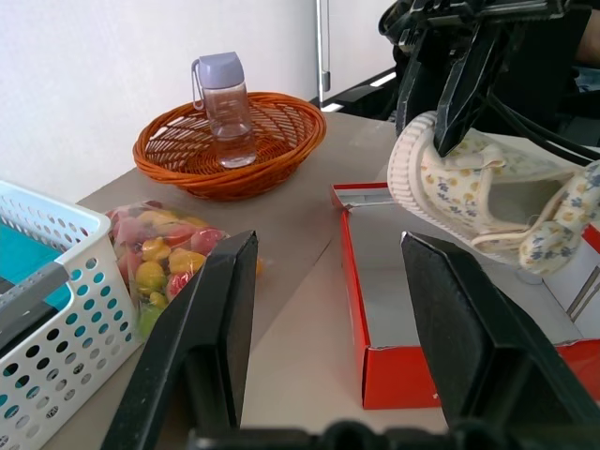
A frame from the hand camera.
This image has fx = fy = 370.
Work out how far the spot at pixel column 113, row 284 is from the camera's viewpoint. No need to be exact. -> It's 0.27 m away.
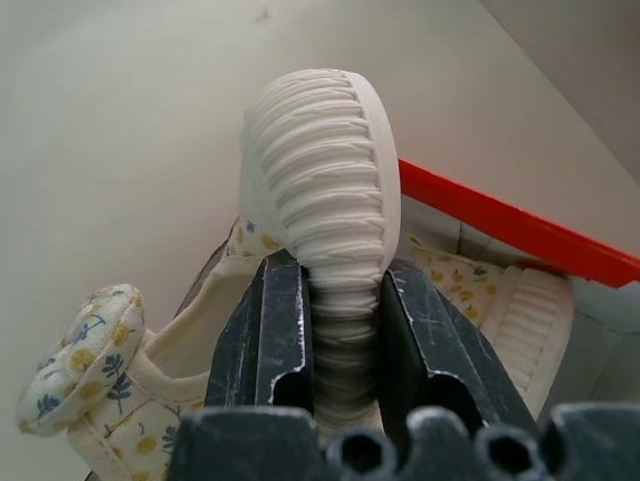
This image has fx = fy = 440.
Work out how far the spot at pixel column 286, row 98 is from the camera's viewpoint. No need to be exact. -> It's 0.09 m away.
